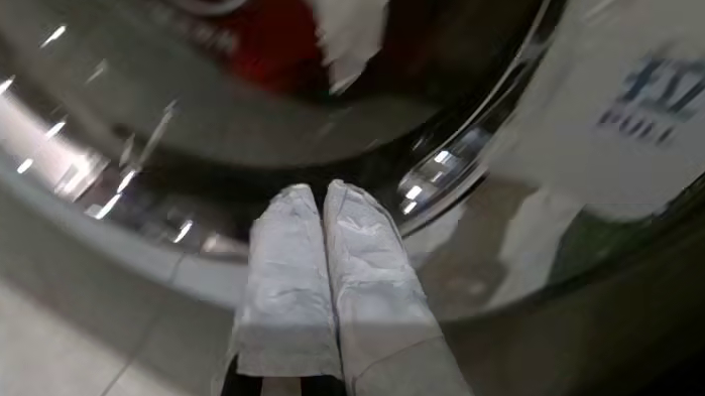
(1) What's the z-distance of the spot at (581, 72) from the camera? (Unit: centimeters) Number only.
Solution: 21.5
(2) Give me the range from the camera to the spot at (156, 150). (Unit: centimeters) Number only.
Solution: 38.1
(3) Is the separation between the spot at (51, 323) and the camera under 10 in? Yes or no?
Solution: no
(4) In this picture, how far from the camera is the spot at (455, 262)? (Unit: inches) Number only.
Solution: 12.1
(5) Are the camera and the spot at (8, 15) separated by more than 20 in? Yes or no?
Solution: no
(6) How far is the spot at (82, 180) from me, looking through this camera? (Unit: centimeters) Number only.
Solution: 40.5
